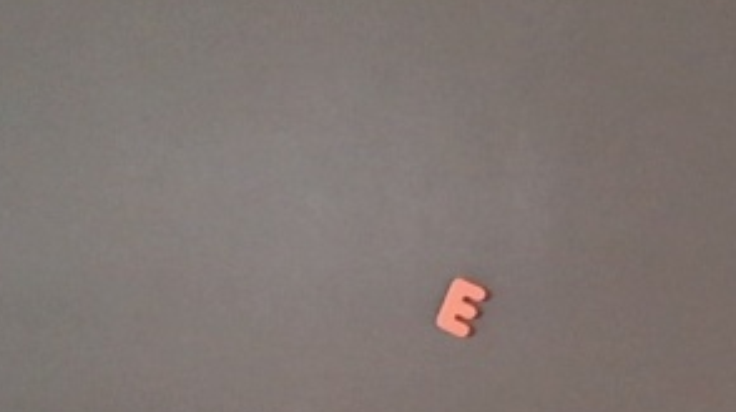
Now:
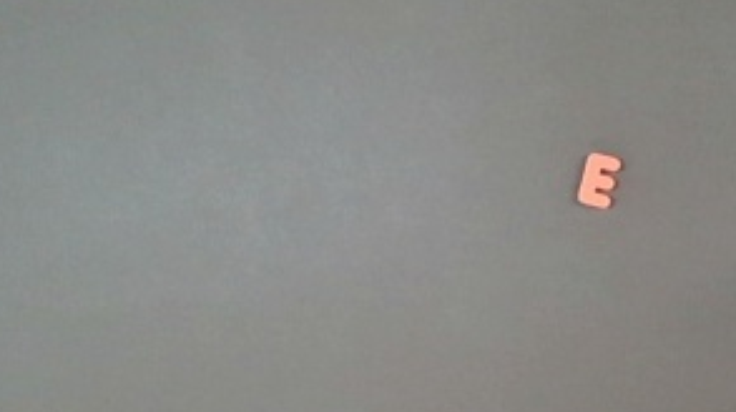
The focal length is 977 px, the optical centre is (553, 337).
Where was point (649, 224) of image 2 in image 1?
[506, 362]
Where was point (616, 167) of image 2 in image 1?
[481, 297]
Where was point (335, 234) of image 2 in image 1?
[193, 314]
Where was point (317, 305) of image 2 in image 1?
[165, 381]
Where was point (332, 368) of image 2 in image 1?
out of view
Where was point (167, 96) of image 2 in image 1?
[55, 149]
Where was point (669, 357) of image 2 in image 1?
out of view
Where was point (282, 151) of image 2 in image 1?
[155, 222]
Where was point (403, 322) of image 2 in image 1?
out of view
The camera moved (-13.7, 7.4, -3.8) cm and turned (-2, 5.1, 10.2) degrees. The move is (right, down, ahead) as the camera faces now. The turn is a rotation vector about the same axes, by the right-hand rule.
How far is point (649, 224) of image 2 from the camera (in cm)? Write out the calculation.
Same point in image 1: (506, 362)
Lens distortion: small
Without the rotation = (506, 362) rotated by (2, -5.1, -10.2) degrees = (421, 344)
Disparity in x = 421 - 649 = -228 px
Pixels from centre = 421 - 553 = -132 px
Depth = (focal length * move right - pixels from centre * move ahead) / disparity = (977 * (-13.7) - (-132) * (-3.8)) / (-228) = (-13384.9 - 501.6) / (-228) = -13886.5 / (-228) = 60.9 cm
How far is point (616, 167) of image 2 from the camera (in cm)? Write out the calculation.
Same point in image 1: (481, 297)
Lens distortion: small
Without the rotation = (481, 297) rotated by (2, -5.1, -10.2) degrees = (384, 284)
Disparity in x = 384 - 616 = -232 px
Pixels from centre = 384 - 553 = -169 px
Depth = (focal length * move right - pixels from centre * move ahead) / disparity = (977 * (-13.7) - (-169) * (-3.8)) / (-232) = (-13384.9 - 642.2) / (-232) = -14027.1 / (-232) = 60.5 cm
